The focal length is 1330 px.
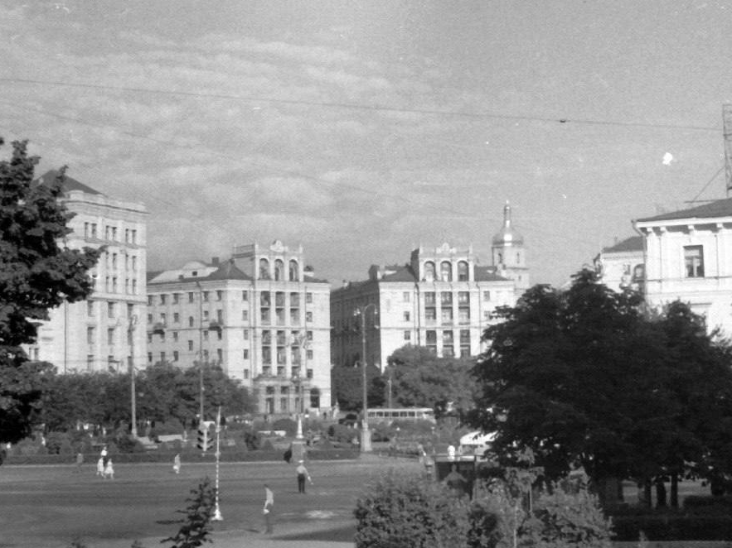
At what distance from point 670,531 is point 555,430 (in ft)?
9.37

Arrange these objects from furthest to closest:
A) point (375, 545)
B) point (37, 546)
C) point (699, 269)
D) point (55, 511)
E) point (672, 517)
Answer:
point (699, 269)
point (55, 511)
point (37, 546)
point (672, 517)
point (375, 545)

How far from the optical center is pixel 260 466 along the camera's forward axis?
75.1 meters

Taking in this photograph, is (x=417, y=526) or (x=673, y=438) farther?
(x=673, y=438)

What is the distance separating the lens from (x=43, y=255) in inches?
1055

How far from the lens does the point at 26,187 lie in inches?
1031

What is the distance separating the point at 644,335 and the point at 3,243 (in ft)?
41.8

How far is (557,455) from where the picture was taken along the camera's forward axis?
84.9ft

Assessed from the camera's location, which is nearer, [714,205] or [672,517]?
[672,517]

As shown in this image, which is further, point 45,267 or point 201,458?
point 201,458

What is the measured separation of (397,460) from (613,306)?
4569cm

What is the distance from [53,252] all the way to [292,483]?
102 ft

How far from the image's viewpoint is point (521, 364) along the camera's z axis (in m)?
26.3

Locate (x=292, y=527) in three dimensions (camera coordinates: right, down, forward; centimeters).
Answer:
(-194, 669, 3489)

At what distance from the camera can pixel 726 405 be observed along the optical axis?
2955cm

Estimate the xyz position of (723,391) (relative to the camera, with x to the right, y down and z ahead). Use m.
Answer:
(8.07, 2.65, 29.70)

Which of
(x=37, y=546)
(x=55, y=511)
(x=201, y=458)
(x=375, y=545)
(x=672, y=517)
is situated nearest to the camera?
(x=375, y=545)

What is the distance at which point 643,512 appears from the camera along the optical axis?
25.7m

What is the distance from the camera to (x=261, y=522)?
36704 mm

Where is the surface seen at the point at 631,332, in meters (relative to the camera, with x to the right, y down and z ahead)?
(5.42, 1.20, 26.94)

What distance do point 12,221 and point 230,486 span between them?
31039mm

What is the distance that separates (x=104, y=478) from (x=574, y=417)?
4258cm

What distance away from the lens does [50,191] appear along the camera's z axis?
87.0 feet
